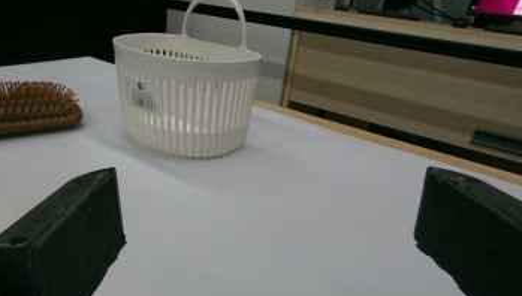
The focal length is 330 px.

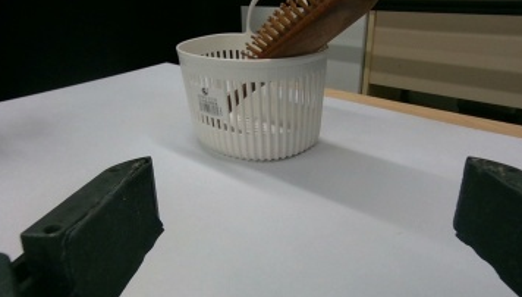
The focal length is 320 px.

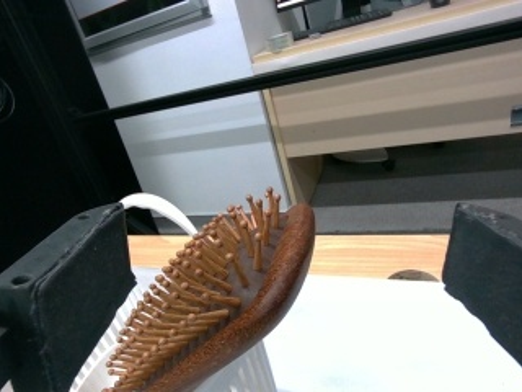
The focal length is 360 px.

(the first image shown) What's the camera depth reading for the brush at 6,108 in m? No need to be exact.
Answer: About 0.3 m
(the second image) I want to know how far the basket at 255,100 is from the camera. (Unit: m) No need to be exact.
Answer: About 0.3 m
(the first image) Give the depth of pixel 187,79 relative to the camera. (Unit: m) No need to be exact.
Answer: About 0.3 m
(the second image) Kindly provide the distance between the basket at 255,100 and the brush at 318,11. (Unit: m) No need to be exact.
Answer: About 0.1 m
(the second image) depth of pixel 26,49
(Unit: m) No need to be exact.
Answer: About 1.2 m
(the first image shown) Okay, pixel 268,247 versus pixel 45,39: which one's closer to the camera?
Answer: Pixel 268,247
